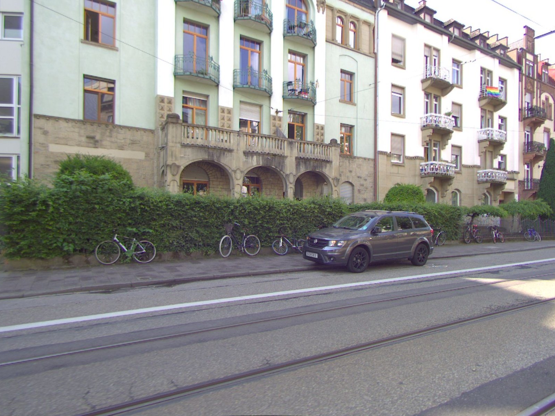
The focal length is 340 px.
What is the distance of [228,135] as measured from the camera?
16197 mm

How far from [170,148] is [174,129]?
0.86 metres

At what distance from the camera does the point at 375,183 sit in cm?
2413

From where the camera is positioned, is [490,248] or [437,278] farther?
[490,248]

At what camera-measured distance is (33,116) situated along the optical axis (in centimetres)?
1374

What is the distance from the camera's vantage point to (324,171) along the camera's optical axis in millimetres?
19289

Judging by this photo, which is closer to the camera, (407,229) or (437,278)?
(437,278)

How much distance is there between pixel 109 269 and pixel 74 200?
2.42 meters

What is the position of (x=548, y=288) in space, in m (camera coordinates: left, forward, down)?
(-5.59, 7.24, 1.60)

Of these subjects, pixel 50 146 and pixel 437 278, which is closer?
pixel 437 278

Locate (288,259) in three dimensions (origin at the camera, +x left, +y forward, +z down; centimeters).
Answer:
(-35, 1081, 158)

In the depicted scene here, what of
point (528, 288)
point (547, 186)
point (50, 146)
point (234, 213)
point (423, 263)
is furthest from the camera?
point (547, 186)

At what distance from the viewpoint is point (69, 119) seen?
14385mm

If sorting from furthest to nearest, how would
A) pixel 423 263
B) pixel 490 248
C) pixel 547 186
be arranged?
pixel 547 186
pixel 490 248
pixel 423 263

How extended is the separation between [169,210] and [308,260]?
15.4ft

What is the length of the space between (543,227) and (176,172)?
2849 centimetres

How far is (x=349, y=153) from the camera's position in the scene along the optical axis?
75.4 ft

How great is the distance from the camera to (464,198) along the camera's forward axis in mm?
30476

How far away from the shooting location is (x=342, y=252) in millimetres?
9485

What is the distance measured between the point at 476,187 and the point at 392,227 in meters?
24.4

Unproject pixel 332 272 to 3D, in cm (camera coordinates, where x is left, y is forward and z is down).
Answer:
(-144, 909, 164)

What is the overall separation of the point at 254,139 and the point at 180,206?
709 centimetres

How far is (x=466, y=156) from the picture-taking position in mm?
30530
